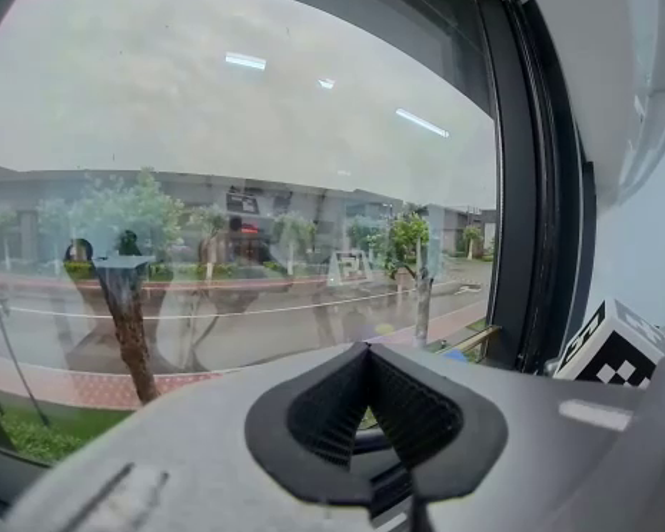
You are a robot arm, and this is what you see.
3D dist the point at <512, 250> to the point at <538, 298> = 8.5 cm.
the point at <551, 156> depth estimate = 20.0 cm.
real distance the point at <506, 163> to the point at <551, 156> = 7.3 cm.
the point at <565, 233> distance from lens = 21.4 cm.
the point at <512, 250> camera range = 26.9 cm.
depth at the point at <538, 298> = 24.4 cm.
point-to-point distance the point at <565, 233>–the point at <522, 273> = 9.5 cm.
range to the point at <522, 273> = 25.8 cm.
